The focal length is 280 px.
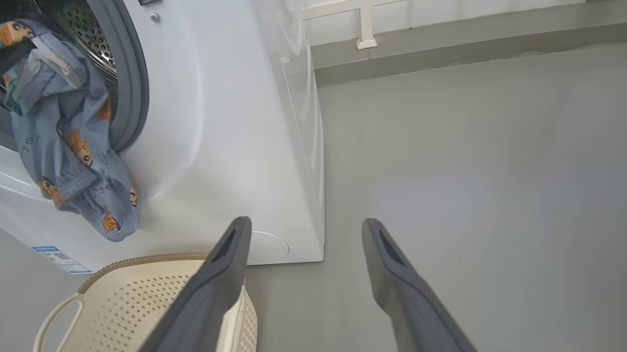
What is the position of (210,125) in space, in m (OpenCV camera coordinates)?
(-0.111, -0.055, 0.302)

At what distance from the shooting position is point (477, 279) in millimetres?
438

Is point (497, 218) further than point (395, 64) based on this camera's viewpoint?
No

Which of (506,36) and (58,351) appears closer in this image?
(58,351)

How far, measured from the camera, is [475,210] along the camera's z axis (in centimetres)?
53.0

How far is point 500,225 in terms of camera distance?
19.61 inches

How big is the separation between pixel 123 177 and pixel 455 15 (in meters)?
1.217

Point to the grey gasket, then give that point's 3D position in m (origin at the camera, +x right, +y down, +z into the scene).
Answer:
(135, 77), at (-0.183, -0.101, 0.279)

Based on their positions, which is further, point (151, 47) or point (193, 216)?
point (193, 216)

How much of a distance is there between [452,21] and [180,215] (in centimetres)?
117.3

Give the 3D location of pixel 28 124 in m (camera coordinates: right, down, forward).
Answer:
(-0.310, -0.057, 0.282)

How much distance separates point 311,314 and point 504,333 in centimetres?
26.5

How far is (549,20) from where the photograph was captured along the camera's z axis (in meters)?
0.947

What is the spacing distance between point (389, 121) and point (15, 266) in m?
1.043

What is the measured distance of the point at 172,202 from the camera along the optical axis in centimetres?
38.9

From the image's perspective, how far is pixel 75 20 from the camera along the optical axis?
0.523 m

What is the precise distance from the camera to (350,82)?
101.4cm

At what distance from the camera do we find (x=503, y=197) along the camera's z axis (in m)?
0.540
